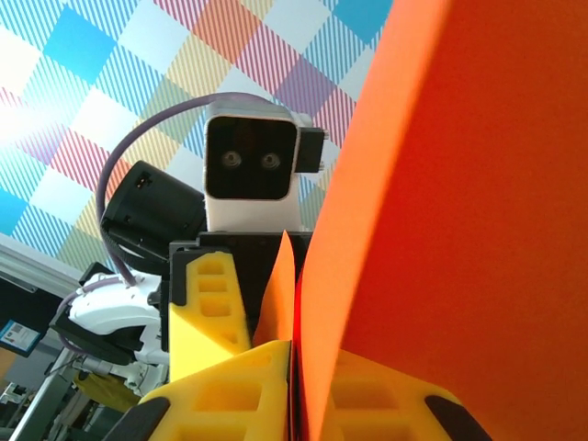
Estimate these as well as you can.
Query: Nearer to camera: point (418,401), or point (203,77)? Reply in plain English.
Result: Point (418,401), it seems.
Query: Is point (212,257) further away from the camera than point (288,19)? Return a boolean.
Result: False
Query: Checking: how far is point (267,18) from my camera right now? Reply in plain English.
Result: I'd say 61.5 centimeters.
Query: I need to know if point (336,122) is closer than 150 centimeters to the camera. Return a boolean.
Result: True
